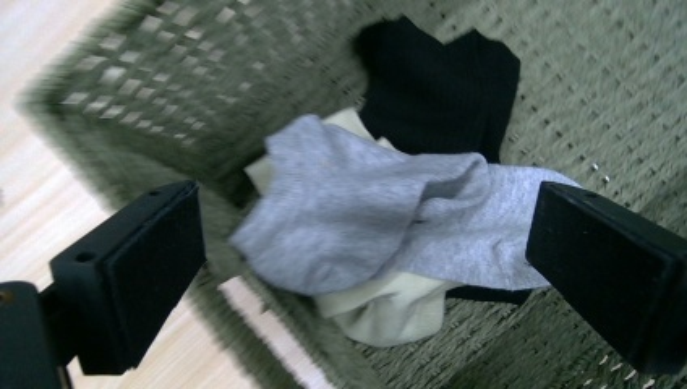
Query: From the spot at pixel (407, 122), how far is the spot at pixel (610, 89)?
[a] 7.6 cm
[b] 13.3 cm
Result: b
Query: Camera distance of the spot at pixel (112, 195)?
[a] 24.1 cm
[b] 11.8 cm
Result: b
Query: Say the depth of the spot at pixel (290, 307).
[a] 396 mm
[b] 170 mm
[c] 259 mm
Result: b
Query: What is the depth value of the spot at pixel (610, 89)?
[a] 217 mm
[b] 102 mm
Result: a
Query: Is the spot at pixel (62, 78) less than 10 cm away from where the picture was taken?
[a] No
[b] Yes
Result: a
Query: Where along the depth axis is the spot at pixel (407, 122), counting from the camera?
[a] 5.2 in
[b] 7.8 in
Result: b
